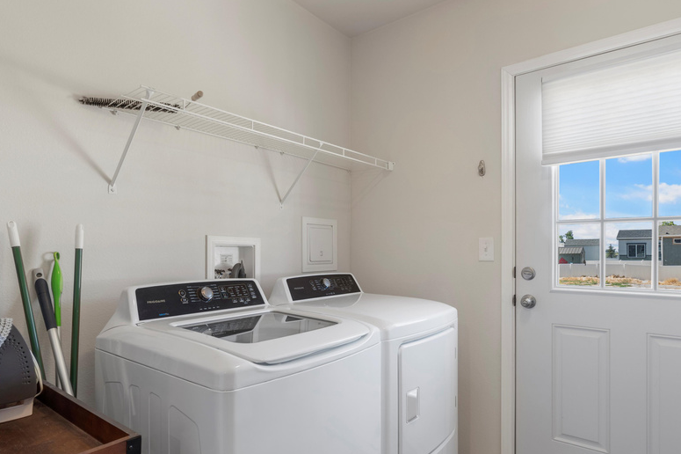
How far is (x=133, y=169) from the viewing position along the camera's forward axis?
1.66 metres

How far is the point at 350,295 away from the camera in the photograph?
2.19m

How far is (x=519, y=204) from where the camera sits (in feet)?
6.97

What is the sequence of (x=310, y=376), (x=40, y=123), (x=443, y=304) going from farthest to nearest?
1. (x=443, y=304)
2. (x=40, y=123)
3. (x=310, y=376)

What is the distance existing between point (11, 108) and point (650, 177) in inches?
93.6

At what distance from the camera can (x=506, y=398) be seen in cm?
209

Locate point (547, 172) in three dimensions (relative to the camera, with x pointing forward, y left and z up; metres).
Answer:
(2.07, -0.97, 0.25)

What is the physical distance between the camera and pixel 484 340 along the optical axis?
7.11ft

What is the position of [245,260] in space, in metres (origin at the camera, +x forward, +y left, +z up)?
(2.09, 0.46, -0.17)

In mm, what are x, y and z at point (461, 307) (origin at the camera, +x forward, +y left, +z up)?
(2249, -632, -424)

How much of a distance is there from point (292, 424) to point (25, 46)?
144 centimetres

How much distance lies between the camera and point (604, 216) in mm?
1934

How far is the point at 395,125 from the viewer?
2.57 m

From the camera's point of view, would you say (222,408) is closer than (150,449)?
Yes

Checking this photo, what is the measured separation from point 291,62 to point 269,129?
49 centimetres

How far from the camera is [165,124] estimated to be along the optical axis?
178 cm

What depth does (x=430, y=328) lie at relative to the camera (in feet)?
5.52

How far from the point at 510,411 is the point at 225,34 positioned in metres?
2.24

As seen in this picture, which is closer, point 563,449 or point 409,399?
point 409,399

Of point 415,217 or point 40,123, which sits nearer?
point 40,123

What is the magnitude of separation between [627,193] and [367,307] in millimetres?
1218

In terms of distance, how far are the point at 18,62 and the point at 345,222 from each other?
178 centimetres

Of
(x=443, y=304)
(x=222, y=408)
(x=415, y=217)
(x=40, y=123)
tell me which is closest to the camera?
(x=222, y=408)
